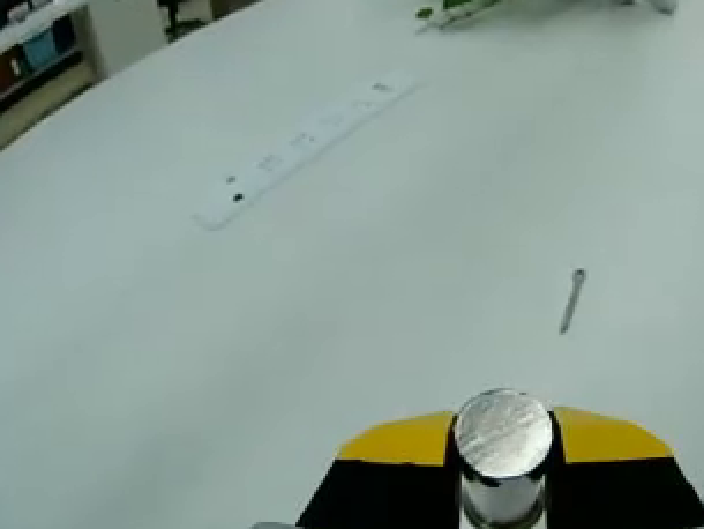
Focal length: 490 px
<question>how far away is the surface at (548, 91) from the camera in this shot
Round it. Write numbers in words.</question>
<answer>forty-eight centimetres</answer>
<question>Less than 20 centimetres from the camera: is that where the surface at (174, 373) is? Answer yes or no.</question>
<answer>no</answer>
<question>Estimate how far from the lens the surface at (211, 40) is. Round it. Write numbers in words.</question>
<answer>eighty-three centimetres</answer>
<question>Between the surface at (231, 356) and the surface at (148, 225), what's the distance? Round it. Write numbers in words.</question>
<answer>nineteen centimetres</answer>
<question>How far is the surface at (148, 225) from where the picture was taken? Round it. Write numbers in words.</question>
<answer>forty-four centimetres</answer>
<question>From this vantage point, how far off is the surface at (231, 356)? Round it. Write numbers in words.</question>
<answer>thirty-two centimetres</answer>
